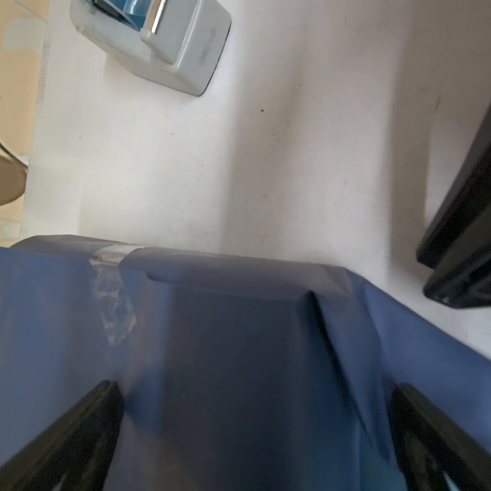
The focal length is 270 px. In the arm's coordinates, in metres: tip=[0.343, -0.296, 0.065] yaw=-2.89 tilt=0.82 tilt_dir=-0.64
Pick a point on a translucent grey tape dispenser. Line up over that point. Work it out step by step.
Translucent grey tape dispenser: at (165, 38)
Where the gripper would land: (313, 365)
Offset right in the picture ≈ -0.063 m
Offset up in the picture ≈ 0.168 m
Picture right, in the arm's axes = (cos(yaw), sin(yaw)) = (cos(-2.89), sin(-2.89)) = (-0.969, -0.249)
Picture up, in the arm's axes = (-sin(yaw), cos(yaw)) = (0.249, -0.969)
Move = offset right · picture right + offset up · picture up = -0.063 · (-0.969, -0.249) + 0.168 · (0.249, -0.969) = (0.103, -0.147) m
Target = tip + move = (0.343, -0.296) + (0.103, -0.147) = (0.446, -0.443) m
Length of the move = √(0.103² + (-0.147)²) = 0.179 m
Lined up already (within 0.02 m)? 0.179 ≥ 0.02, so no
